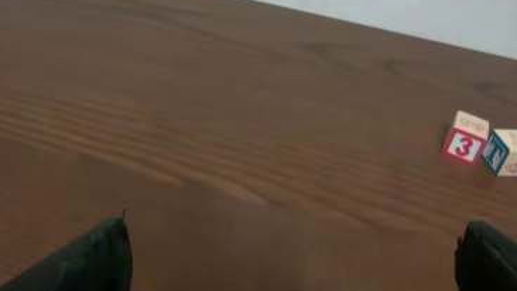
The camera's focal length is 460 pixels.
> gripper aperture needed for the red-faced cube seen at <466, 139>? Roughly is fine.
3 cm
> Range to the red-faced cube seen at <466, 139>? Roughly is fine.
39 cm
